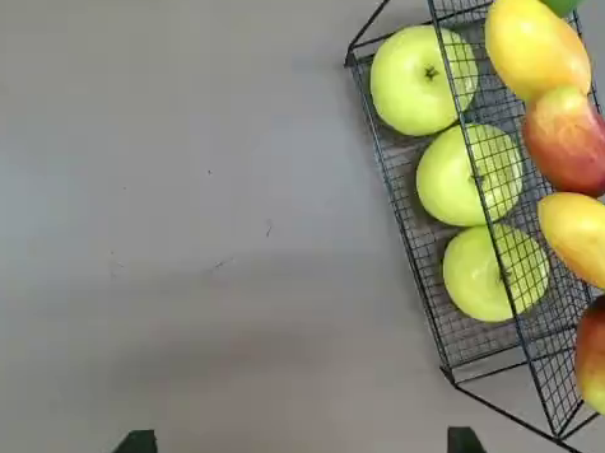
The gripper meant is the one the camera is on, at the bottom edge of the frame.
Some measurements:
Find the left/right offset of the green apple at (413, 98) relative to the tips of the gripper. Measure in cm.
8.6 cm to the right.
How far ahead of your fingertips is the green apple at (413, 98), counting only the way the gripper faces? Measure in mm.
~357 mm.
